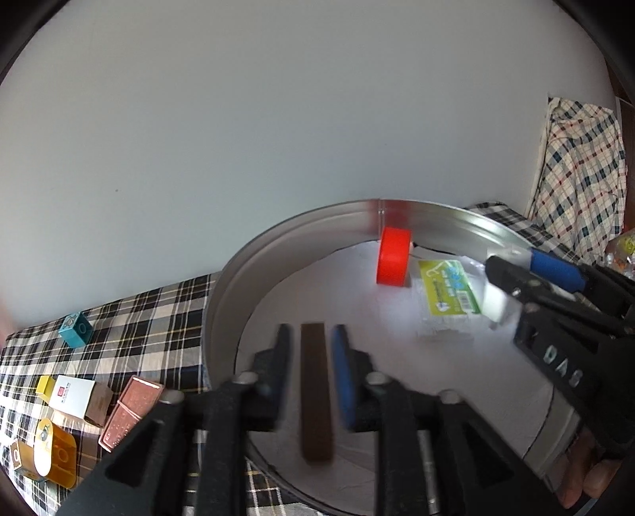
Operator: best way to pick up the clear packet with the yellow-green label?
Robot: pinch an edge gently
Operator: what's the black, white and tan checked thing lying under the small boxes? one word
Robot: cloth
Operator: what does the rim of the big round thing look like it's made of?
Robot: It looks like bare, silvery metal.
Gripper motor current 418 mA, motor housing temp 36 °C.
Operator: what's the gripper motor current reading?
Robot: 418 mA
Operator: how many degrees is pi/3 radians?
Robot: Pi/3 radians is 60 degrees.
Operator: Which is further into the scene, the red tape roll at <393, 256> or the spot at <406, 162>?
Robot: spot at <406, 162>
Operator: Range to the round metal pan at <222, 294> in metres?
Robot: 0.156
